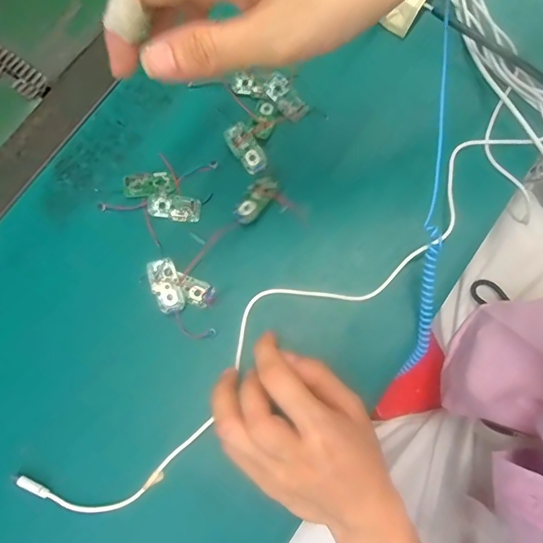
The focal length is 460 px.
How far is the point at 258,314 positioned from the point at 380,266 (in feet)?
0.32

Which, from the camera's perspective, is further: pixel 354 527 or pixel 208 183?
pixel 208 183

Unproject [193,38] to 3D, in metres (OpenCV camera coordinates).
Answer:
(-0.032, -0.097, 0.200)

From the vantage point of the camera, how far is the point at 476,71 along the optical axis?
0.36 m

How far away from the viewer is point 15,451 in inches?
12.68

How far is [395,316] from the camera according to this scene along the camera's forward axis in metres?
0.32

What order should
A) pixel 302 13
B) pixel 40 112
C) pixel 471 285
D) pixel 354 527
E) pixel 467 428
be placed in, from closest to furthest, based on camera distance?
pixel 302 13, pixel 354 527, pixel 40 112, pixel 467 428, pixel 471 285

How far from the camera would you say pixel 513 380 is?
0.40m

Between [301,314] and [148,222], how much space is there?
0.13m

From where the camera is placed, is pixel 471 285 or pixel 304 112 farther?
pixel 471 285

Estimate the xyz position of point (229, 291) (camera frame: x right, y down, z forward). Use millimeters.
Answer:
(-30, 16, 339)

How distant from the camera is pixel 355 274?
0.34 meters

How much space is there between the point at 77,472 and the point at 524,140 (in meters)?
0.40

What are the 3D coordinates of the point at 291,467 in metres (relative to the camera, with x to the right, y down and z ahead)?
(0.012, 0.114, 0.262)

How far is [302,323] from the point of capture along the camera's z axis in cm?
32.7

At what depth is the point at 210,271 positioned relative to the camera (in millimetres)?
341

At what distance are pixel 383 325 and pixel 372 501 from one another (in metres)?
0.11

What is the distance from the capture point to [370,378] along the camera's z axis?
31.1 centimetres

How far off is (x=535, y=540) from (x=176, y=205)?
0.32 m

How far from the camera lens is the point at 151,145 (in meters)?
0.37

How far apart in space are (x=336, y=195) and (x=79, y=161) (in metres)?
0.20

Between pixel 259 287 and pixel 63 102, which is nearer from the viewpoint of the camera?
pixel 259 287

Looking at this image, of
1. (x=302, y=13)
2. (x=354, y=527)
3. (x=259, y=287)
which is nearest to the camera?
(x=302, y=13)
